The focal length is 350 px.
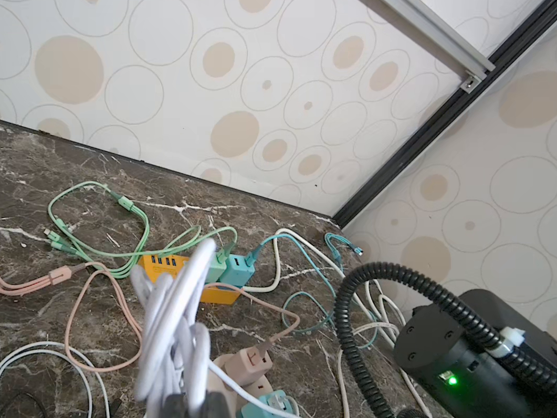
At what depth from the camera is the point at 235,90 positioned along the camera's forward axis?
2.182 ft

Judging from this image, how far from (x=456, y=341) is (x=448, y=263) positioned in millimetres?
677

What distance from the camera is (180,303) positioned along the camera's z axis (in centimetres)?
9.0

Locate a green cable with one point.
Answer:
[128,217]

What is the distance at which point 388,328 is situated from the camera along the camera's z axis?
76.5cm

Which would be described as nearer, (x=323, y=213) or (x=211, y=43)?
(x=211, y=43)

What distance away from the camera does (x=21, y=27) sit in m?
0.44

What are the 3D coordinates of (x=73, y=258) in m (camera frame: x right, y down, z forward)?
(-0.259, 0.059, 0.399)

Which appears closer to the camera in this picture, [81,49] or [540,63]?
[81,49]

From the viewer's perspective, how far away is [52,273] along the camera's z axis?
340mm

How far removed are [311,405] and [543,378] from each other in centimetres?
33.2

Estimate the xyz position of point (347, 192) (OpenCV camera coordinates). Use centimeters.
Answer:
(17.1, -3.9, 101.6)

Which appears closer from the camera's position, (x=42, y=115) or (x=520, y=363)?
(x=520, y=363)

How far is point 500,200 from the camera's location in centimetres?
82.9

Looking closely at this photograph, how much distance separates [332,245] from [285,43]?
42.3cm

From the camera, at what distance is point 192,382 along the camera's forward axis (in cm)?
8.6

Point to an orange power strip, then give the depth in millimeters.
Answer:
(220,293), 497 millimeters

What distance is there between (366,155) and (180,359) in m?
0.89

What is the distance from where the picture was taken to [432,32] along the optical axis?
28.23 inches
